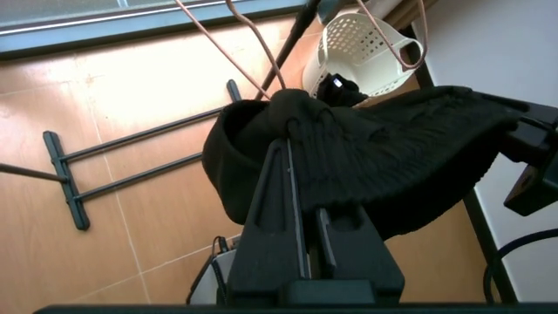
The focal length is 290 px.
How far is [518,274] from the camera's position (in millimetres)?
1445

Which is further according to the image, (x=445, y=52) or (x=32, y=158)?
(x=445, y=52)

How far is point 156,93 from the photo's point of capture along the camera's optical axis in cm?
120.0

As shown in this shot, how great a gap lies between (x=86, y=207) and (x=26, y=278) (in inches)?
11.57

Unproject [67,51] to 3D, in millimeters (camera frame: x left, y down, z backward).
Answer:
(841, -421, -1129)

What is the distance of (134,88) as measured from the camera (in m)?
1.18

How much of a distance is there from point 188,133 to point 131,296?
26.18 inches

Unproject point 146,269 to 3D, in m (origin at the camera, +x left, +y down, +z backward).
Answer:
(0.505, 0.436, -1.093)

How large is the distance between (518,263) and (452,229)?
0.32 meters

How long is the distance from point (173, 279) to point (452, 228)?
4.660 feet

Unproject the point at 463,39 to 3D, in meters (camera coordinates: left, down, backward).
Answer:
(-0.875, -0.554, -1.334)

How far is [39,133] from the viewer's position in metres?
1.06

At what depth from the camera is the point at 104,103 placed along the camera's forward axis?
1.14m

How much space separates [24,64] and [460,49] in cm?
187.6

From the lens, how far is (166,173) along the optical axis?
116.4cm

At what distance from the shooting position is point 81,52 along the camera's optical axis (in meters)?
1.14

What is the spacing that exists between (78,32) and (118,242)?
0.82m

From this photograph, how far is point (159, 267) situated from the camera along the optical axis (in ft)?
3.63

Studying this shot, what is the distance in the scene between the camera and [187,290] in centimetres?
112.3

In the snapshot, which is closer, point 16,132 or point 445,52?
point 16,132
